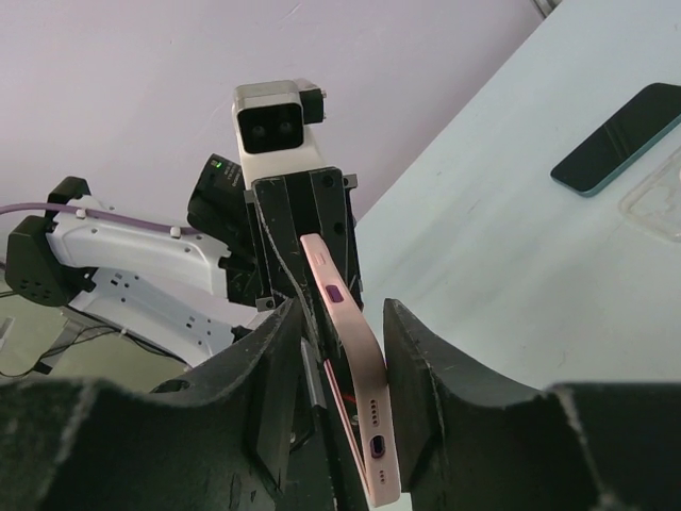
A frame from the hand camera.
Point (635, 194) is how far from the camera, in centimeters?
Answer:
Roughly 40.8cm from the viewpoint.
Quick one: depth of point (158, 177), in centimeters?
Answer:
76.3cm or so.
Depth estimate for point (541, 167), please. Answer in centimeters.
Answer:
53.0cm from the camera.
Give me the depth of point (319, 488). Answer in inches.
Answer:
Looks like 19.7in.
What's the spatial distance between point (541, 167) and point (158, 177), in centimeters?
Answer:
The distance is about 64.1cm.
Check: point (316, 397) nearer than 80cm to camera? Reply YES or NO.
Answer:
YES
